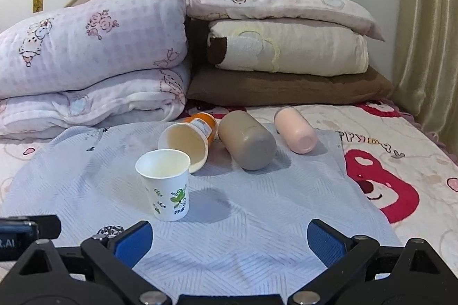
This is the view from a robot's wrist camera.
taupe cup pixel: (248, 142)
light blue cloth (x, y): (245, 212)
